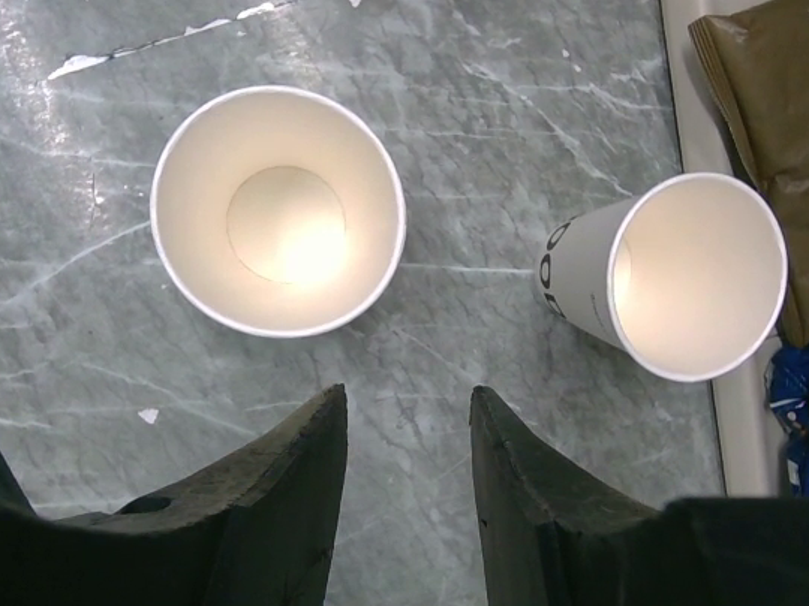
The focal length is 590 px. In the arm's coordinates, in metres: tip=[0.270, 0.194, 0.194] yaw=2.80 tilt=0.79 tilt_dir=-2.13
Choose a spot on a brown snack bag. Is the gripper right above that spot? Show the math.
Brown snack bag: at (782, 60)
Spot straight below the gripper: (350, 323)
Gap right in the picture ≈ 0.217 m
Gap up in the picture ≈ 0.139 m
Picture right, in the arm's axes = (cos(yaw), sin(yaw)) = (cos(2.80), sin(2.80)) = (-0.942, 0.335)
Picture up, in the arm's axes = (-sin(yaw), cos(yaw)) = (-0.335, -0.942)
Move = gap right × picture right + gap up × picture up = 0.217 × (-0.942, 0.335) + 0.139 × (-0.335, -0.942) = (-0.251, -0.058) m
Goal = tip + move = (0.270, 0.194) + (-0.251, -0.058) = (0.019, 0.136) m
Distance to move = √((-0.251)² + (-0.058)²) = 0.258 m
Lined up (within 0.02 m)? 0.258 ≥ 0.02, so no
